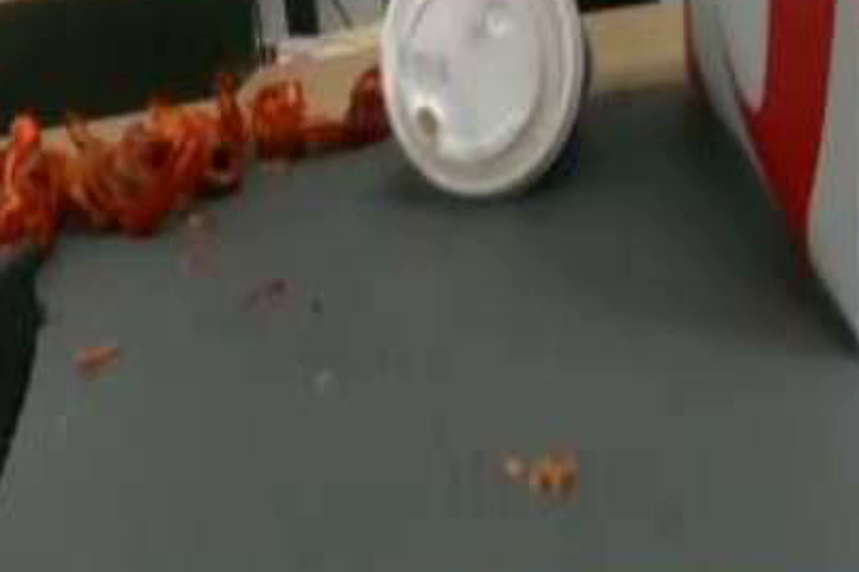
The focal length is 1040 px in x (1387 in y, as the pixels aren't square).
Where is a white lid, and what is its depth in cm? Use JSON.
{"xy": [485, 52], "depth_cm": 44.6}
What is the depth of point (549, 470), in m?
0.264
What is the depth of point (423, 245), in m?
0.423
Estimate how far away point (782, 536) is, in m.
0.226
